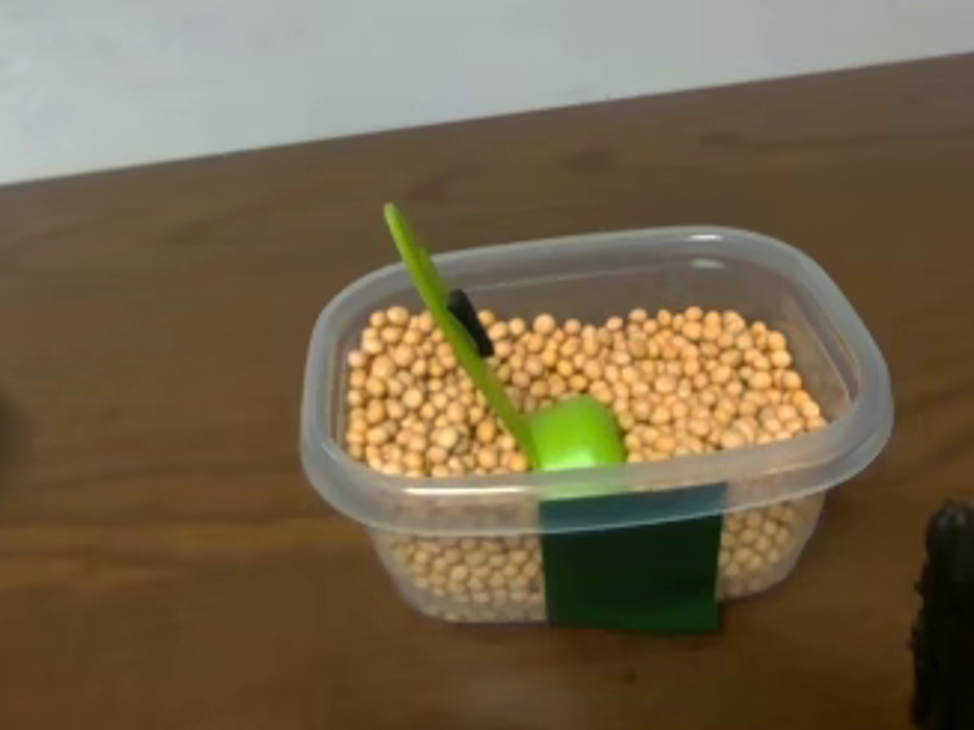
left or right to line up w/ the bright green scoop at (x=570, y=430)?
right

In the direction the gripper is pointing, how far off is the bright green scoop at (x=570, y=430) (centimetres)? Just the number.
16.3

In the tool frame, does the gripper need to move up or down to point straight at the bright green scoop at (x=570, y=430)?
down

